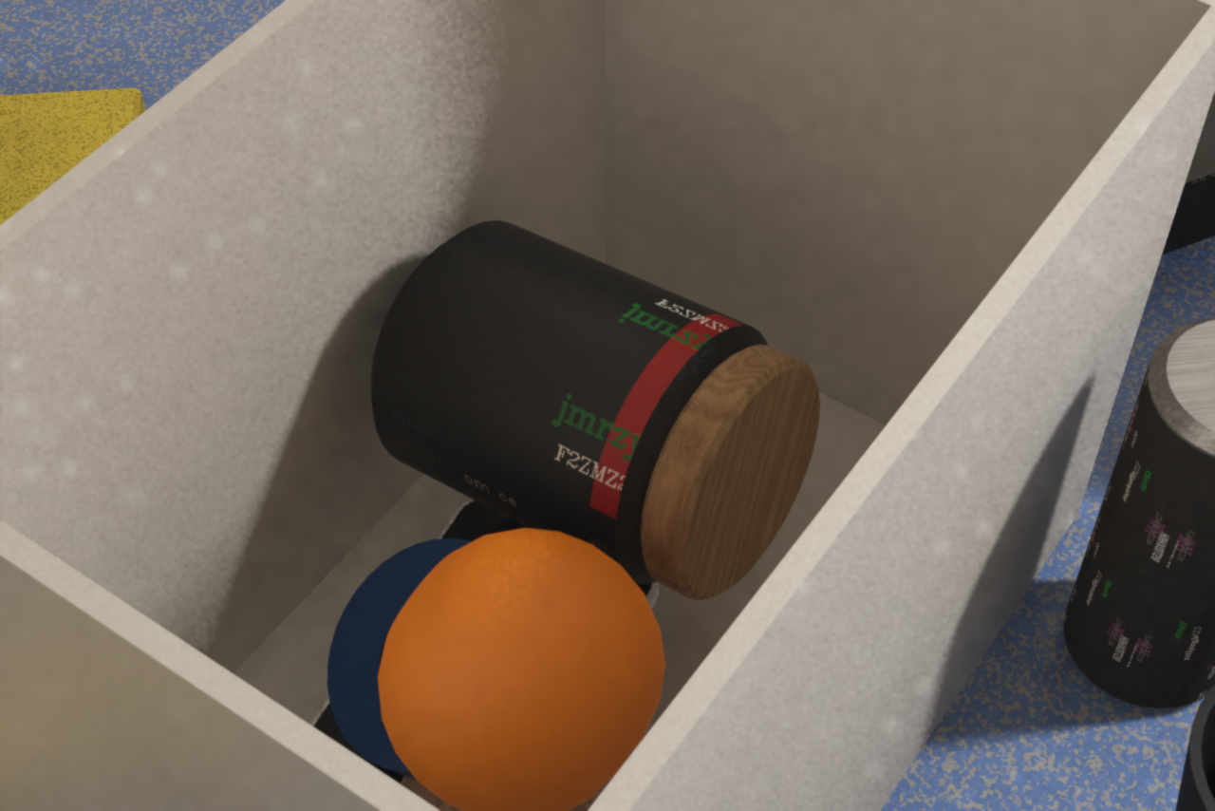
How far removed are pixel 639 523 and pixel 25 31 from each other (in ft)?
1.434

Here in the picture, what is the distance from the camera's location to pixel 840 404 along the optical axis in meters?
0.674

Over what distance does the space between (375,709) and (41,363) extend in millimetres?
146

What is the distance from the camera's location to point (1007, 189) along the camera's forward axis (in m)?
0.558

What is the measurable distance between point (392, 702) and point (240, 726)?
112 mm

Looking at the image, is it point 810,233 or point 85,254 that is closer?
point 85,254

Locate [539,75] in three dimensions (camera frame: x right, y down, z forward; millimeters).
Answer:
(-21, -104, 595)

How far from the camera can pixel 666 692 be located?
598 mm

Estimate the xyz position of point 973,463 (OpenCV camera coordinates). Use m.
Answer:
(0.088, 0.014, 0.453)

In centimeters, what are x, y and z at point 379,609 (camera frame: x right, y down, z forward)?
(-6.7, 5.9, 54.7)

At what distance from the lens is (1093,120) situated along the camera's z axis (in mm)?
522

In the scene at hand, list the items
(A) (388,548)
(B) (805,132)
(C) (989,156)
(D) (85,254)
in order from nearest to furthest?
(D) (85,254), (C) (989,156), (B) (805,132), (A) (388,548)

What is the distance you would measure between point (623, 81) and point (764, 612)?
12.14 inches

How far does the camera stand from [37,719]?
1.432 feet

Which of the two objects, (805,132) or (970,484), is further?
(805,132)

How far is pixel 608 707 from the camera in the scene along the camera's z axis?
0.450 metres

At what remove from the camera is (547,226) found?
2.125 feet

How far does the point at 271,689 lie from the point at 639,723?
7.06 inches

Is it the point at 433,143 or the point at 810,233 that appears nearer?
the point at 433,143

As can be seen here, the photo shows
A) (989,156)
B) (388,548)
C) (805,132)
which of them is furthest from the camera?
(388,548)

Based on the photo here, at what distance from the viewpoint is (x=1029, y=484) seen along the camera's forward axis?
535 mm

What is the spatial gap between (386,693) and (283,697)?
0.146m

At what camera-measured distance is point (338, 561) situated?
630 millimetres
